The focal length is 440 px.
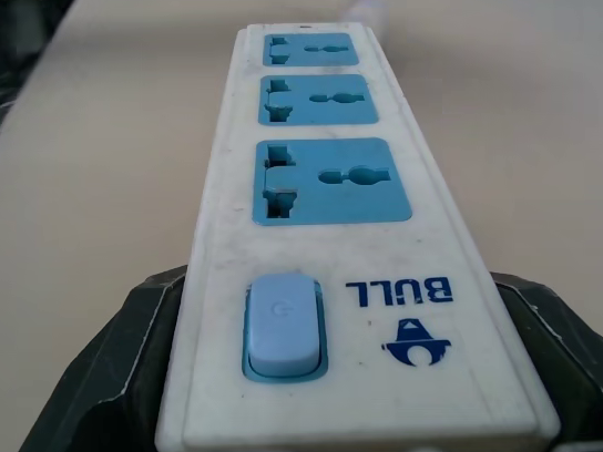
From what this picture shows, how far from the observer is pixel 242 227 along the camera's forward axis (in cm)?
8.4

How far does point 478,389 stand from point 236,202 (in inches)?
2.18

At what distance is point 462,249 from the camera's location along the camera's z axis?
0.260 feet

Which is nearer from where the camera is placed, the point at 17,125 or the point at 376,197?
the point at 376,197

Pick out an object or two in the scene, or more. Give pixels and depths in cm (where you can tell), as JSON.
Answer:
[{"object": "tan table", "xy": [112, 139]}, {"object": "power strip", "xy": [327, 195], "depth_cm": 9.1}]

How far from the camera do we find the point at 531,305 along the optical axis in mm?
72

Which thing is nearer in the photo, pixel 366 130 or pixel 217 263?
pixel 217 263

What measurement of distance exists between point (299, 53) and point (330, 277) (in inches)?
3.84

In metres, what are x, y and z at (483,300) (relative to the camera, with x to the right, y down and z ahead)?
(0.030, 0.012, 0.071)

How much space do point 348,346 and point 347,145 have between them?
55mm

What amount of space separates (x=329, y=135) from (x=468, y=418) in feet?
0.236

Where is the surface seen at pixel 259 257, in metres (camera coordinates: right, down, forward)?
(-0.007, 0.006, 0.078)

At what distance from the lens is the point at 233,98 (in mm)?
126

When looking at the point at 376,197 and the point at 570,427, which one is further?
the point at 376,197

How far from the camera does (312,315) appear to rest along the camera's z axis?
0.217 ft

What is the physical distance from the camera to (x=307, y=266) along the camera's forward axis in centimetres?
7.7

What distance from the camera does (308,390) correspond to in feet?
0.202

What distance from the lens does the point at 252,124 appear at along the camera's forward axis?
0.374 feet
